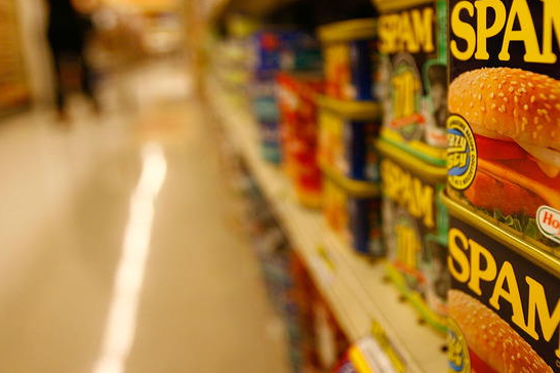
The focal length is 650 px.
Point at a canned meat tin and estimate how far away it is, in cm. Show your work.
Pixel: (415, 230)
Endpoints: (401, 150), (436, 328)
Size in pixels = √((436 - 401)² + (328 - 150)²) = 181 px
Actual size ≈ 8.5 cm
Distance from the camera = focal length × actual size / size in pixels = 650 × 8.5 / 181 = 30.5 cm
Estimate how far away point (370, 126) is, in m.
0.374
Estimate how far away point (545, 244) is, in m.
0.193
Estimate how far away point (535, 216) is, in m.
0.195
